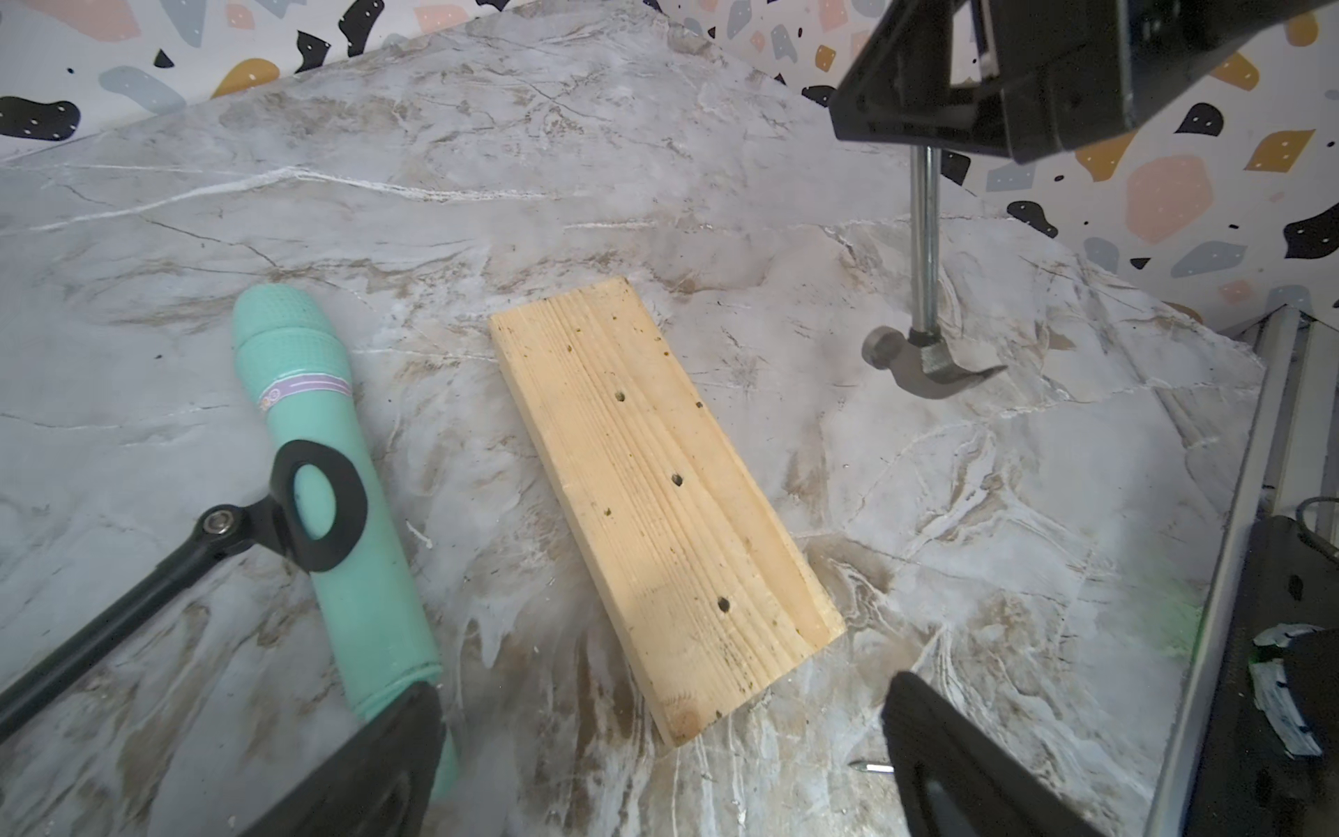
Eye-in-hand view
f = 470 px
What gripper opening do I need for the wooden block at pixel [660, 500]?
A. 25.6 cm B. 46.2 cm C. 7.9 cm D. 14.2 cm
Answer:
C
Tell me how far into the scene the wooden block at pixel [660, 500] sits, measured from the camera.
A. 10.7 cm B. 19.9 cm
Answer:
B
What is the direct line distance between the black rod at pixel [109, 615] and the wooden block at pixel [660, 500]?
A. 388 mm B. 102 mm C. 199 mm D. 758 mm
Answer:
C
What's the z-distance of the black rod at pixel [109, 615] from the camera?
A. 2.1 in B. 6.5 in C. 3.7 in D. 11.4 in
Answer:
B
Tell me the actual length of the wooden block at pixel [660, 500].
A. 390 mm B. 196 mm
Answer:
B
